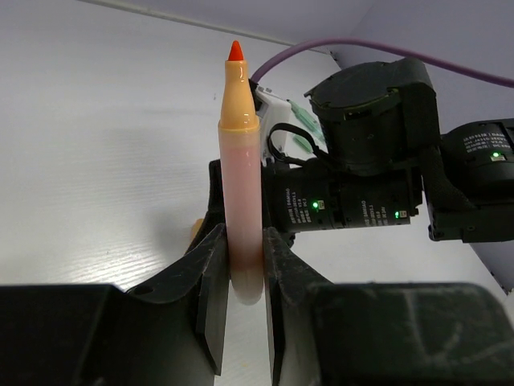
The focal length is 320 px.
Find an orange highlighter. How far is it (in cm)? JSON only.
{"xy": [238, 126], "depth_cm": 10.0}
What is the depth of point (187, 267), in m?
0.093
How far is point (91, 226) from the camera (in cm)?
30.2
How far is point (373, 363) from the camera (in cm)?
2.9
